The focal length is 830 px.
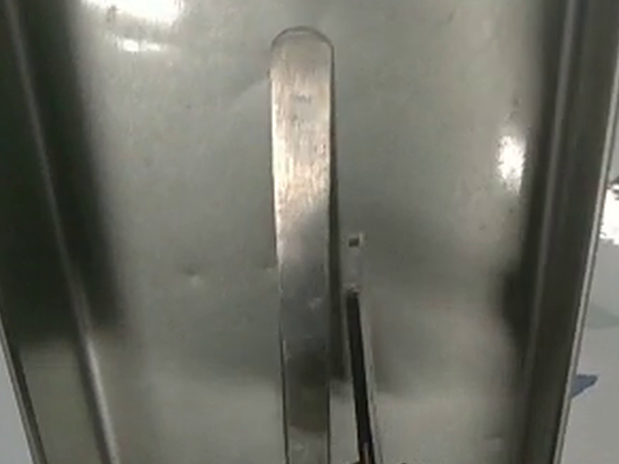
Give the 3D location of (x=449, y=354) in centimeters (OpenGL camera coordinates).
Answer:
(2.7, -2.4, -15.9)

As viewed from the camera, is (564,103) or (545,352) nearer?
(564,103)

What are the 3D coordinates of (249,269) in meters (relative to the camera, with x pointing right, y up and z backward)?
(-0.010, -0.007, -0.155)

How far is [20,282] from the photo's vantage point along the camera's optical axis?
0.159 m

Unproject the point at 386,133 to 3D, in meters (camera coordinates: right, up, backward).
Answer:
(0.013, 0.016, -0.141)

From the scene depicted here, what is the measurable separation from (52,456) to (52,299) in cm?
3.9

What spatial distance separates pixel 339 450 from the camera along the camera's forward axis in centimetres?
17.0

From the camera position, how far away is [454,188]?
144 millimetres

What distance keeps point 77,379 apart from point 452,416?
0.245ft

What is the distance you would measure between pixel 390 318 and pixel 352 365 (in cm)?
1.3

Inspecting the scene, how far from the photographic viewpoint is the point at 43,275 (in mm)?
159

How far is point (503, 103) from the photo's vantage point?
137 mm

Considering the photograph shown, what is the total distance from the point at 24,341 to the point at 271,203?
2.22 inches

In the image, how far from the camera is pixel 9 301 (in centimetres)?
16.1

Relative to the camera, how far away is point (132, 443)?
175 mm

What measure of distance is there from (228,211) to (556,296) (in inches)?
2.43

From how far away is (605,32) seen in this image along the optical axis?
0.427 feet

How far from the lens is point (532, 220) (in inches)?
5.71
